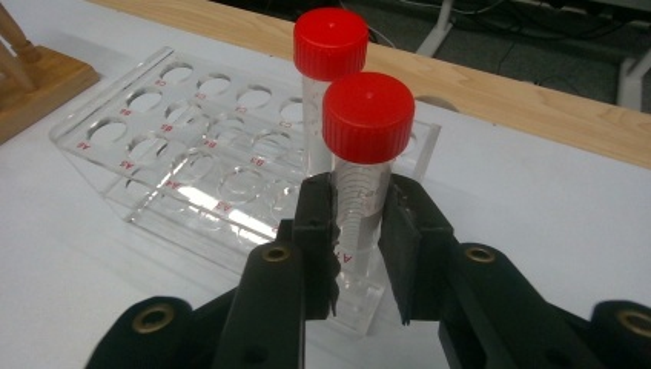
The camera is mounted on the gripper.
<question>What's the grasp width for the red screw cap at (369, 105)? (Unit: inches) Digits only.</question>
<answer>0.6</answer>
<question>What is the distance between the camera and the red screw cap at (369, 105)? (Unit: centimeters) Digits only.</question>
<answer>6.2</answer>
